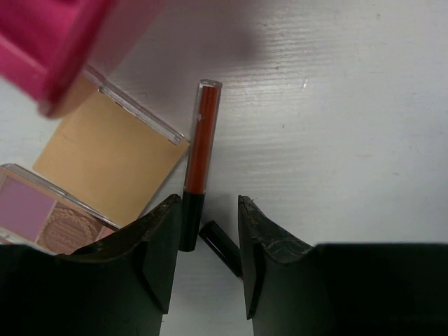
1. need distance the pink-brown palette @ (42, 213) to the tan compact @ (113, 157)
Give it in cm.
6
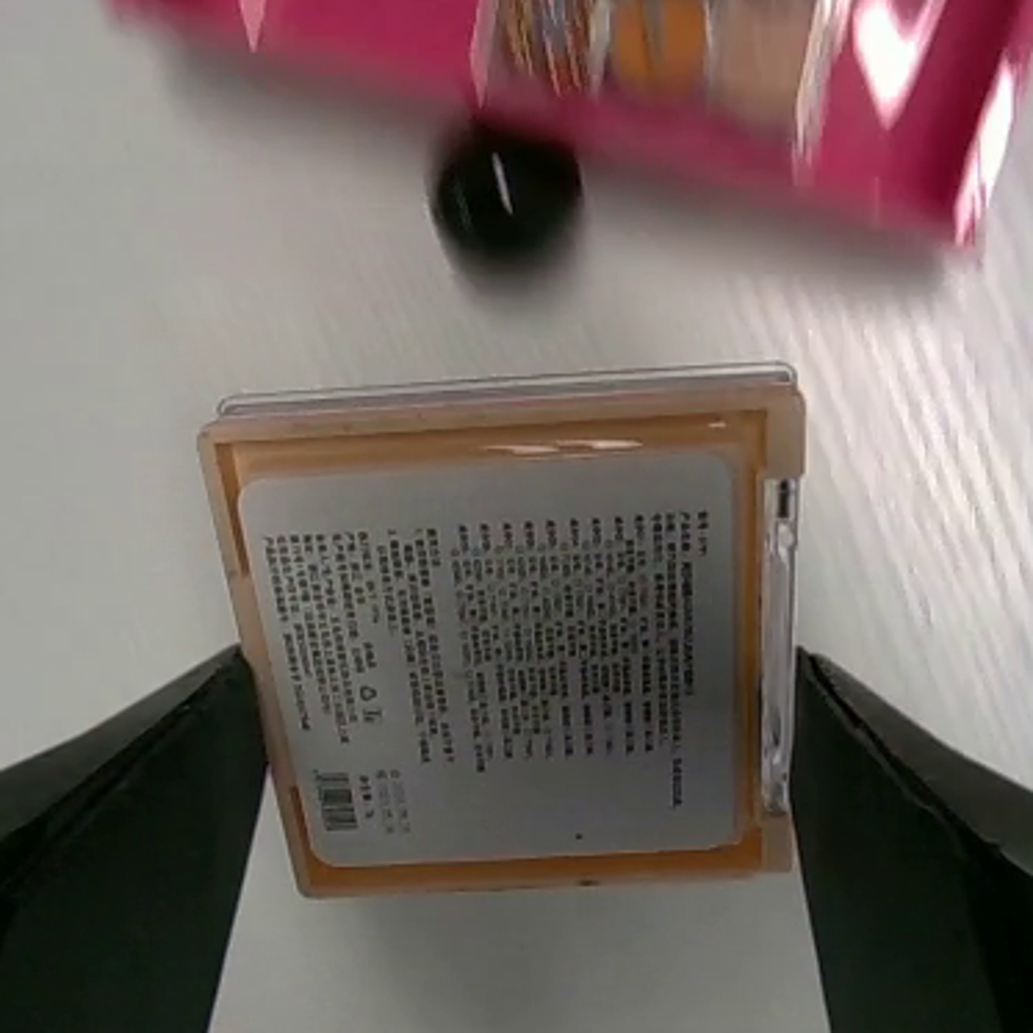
2. need distance the tan compact @ (505, 638) to the open pink drawer @ (602, 18)
Give it in cm.
14
